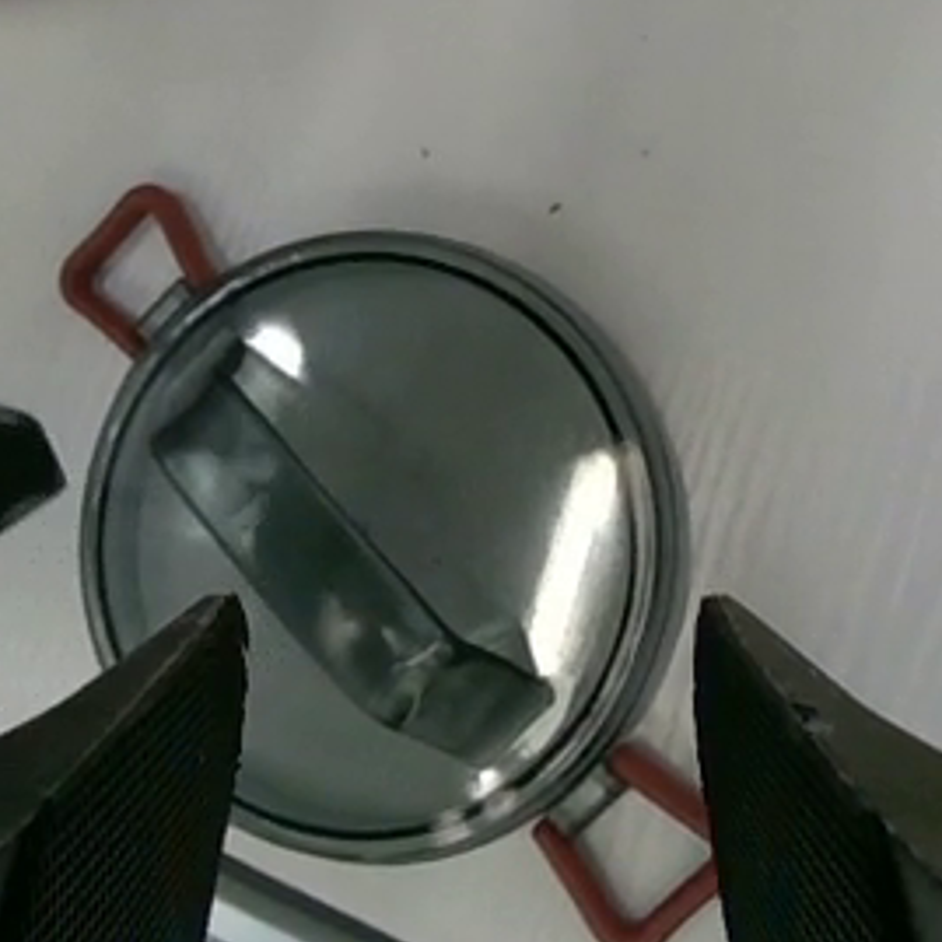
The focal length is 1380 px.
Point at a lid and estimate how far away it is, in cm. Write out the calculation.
Pixel: (379, 439)
Endpoints: (183, 288), (580, 774)
Span in pixels = √((580 − 183)² + (774 − 288)²) = 628 px
Actual span ≈ 14.6 cm
Distance from the camera = focal length × actual span ÷ span in pixels = 1380 × 14.6 ÷ 628 = 32.1 cm
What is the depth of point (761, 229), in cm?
30.5
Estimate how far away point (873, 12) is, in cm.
30.1
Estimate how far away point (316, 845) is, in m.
0.307
